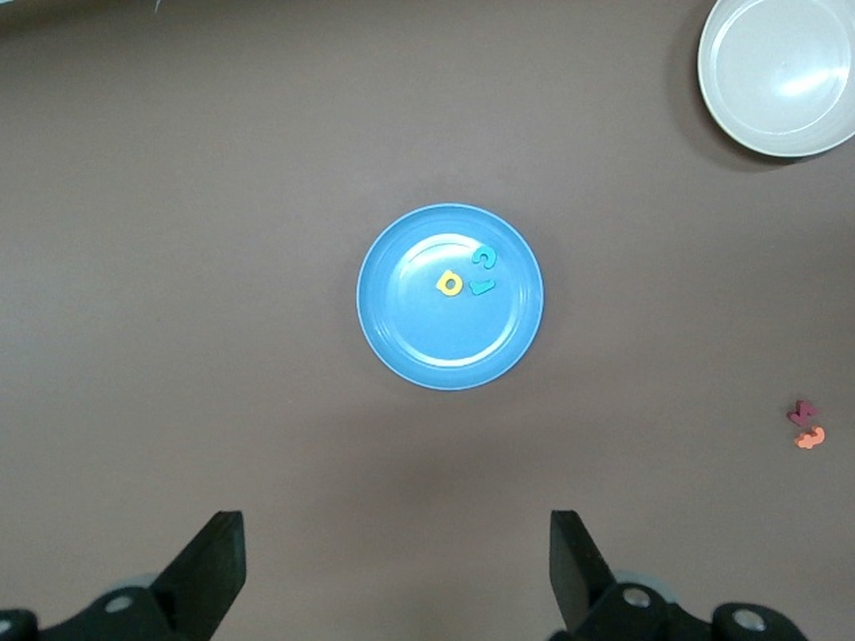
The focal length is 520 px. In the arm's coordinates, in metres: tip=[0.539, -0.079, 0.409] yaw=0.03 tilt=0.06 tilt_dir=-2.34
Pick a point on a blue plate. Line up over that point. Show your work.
Blue plate: pixel (388, 322)
Where the gripper would land: (437, 335)
Error right in the picture ≈ -0.054 m
Error up in the picture ≈ 0.016 m
Picture right, in the arm's axes = (cos(yaw), sin(yaw)) = (cos(0.03), sin(0.03)) = (1.000, 0.030)
Picture up, in the arm's axes = (-sin(yaw), cos(yaw)) = (-0.030, 1.000)
Move = error right · picture right + error up · picture up = -0.054 · (1.000, 0.030) + 0.016 · (-0.030, 1.000) = (-0.054, 0.014) m
New position = tip + move = (0.539, -0.079) + (-0.054, 0.014) = (0.485, -0.065) m
Length of the move = √((-0.054)² + 0.014²) = 0.056 m
Lined up to begin with (within 0.02 m)? 0.056 ≥ 0.02, so no
